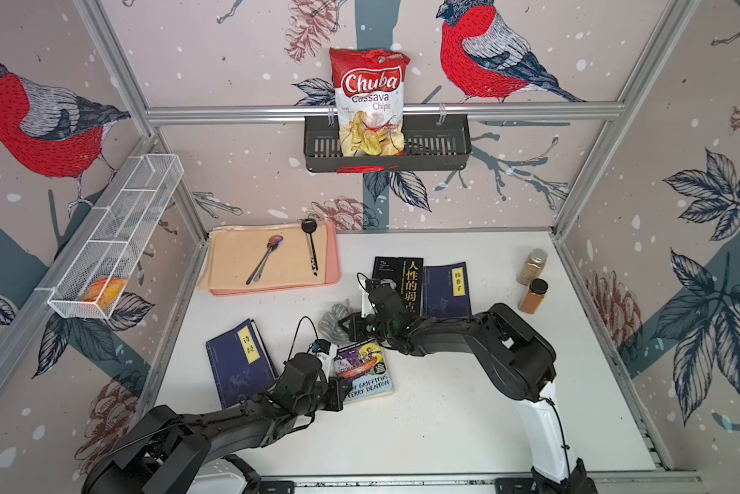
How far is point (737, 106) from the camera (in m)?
0.68
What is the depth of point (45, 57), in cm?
67.6
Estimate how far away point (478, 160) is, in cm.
111.3
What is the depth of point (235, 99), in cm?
94.5
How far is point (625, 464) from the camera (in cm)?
79.5
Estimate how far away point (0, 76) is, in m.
0.60
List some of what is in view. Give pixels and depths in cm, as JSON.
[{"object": "red Chuba chips bag", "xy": [368, 84], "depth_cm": 83.0}, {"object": "black ladle spoon", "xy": [309, 226], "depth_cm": 124.4}, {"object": "beige spice jar", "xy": [532, 266], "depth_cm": 103.4}, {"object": "orange packet in shelf", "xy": [107, 294], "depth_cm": 67.7}, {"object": "beige placemat", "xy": [259, 255], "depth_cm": 116.4}, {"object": "iridescent purple spoon", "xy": [274, 240], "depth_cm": 120.4}]
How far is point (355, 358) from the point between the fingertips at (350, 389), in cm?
7.9
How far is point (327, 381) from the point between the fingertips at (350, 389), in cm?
10.7
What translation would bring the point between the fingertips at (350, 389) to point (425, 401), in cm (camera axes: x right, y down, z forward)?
17.6, 3.0, 0.3
